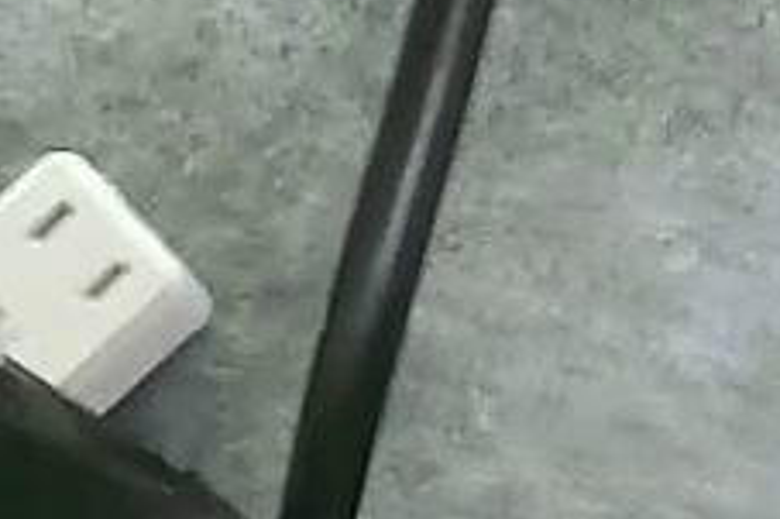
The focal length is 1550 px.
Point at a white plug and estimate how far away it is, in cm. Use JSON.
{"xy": [94, 293], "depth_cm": 23.5}
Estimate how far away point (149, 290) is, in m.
0.236
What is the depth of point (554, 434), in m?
0.249
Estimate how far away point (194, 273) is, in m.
0.261
